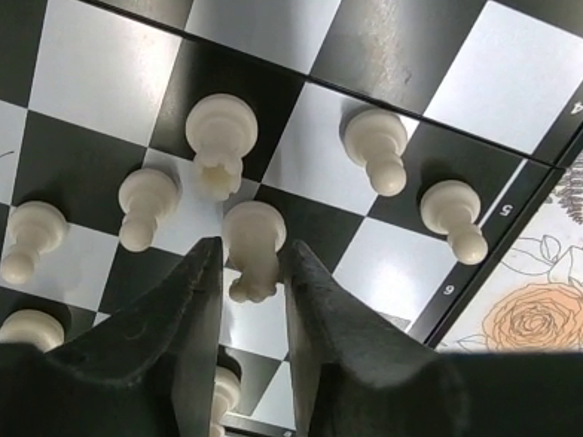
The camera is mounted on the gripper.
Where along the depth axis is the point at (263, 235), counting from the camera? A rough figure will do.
155 mm
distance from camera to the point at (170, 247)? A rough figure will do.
168 mm
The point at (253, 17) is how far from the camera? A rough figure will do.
131 mm
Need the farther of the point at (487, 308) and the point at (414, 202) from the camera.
the point at (487, 308)
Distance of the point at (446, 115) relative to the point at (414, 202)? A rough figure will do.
27 mm
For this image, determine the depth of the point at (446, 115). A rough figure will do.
148 mm
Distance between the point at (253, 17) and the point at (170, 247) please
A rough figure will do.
72 mm
